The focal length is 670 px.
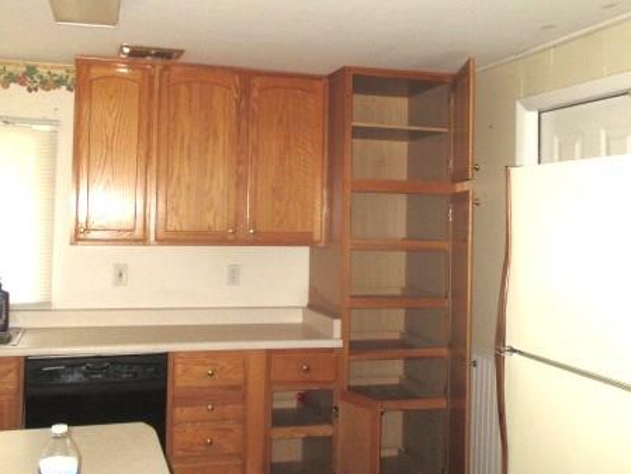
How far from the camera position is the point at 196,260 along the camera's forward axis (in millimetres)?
3661

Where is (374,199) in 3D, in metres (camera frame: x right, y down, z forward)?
(0.34, -0.22, 3.87)

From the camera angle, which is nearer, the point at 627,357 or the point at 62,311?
the point at 627,357

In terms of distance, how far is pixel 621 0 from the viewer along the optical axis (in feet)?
7.28

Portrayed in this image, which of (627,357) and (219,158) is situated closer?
(627,357)

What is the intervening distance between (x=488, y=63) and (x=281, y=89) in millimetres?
1042

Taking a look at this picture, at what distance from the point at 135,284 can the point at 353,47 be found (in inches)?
66.5

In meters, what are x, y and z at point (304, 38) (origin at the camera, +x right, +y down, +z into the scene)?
(-0.05, -0.83, 2.79)

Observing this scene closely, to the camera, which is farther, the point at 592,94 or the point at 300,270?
the point at 300,270

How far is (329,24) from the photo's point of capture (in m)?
2.57

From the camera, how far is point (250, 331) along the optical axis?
3484mm

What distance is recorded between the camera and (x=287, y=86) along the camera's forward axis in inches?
137

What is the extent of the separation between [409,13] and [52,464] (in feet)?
6.10

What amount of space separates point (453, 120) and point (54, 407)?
2.24 metres

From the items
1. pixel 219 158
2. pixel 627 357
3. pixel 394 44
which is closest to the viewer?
pixel 627 357

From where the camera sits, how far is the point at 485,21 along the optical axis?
2504 millimetres

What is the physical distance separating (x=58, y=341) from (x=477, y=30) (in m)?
2.27

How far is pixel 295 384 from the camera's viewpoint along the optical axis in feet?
10.8

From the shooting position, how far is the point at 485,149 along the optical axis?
3284 mm

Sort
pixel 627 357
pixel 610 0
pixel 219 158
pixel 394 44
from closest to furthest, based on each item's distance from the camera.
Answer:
pixel 627 357 < pixel 610 0 < pixel 394 44 < pixel 219 158

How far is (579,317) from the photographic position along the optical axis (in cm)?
185

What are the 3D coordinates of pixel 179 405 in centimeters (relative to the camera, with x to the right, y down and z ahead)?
(-62, 77, 313)

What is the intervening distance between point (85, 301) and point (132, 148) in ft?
2.79
